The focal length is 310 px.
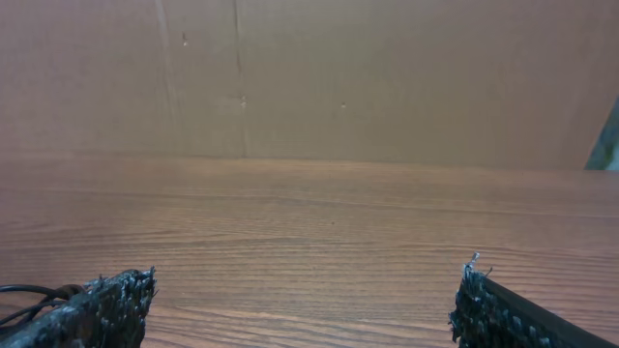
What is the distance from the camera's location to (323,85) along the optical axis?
0.57 meters

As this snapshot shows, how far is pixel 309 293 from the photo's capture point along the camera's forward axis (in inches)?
12.89

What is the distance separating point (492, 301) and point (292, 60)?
0.53 meters

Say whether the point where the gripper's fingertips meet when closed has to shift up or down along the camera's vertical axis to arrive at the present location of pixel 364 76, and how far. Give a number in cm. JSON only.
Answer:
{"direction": "up", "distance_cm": 20.4}

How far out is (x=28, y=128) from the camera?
0.66 m

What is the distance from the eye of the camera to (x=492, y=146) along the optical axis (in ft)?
1.91

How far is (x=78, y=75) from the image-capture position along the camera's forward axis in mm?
601

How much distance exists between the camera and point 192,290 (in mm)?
334

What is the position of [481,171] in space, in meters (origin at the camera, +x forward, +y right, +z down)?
(0.572, 0.319, -0.002)

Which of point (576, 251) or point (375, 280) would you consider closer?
point (375, 280)

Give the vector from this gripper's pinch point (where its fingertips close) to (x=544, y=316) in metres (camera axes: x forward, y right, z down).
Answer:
(-0.029, 0.051, -0.004)

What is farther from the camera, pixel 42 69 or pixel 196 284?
pixel 42 69

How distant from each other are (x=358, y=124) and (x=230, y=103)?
245 mm

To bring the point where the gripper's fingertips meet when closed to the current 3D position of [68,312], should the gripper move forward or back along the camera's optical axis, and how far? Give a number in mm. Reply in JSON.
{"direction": "back", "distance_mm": 30}

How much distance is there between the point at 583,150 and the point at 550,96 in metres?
0.13

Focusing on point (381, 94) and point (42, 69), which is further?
point (42, 69)

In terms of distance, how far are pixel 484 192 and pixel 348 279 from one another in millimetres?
301

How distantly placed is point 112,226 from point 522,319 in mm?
499

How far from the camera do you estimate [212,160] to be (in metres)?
0.65

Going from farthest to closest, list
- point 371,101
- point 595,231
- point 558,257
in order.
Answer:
point 371,101, point 595,231, point 558,257

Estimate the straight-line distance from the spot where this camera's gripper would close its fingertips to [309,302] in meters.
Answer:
0.24

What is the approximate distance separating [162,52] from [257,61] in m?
0.18

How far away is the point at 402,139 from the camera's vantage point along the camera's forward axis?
592 mm

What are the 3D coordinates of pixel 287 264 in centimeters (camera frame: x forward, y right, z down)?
(36.8, -2.3, 10.7)

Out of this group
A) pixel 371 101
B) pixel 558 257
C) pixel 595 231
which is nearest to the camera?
pixel 558 257

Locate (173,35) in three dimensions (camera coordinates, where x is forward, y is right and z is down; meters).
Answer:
(0.555, -0.237, -0.245)

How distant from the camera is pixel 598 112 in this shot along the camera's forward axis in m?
0.54
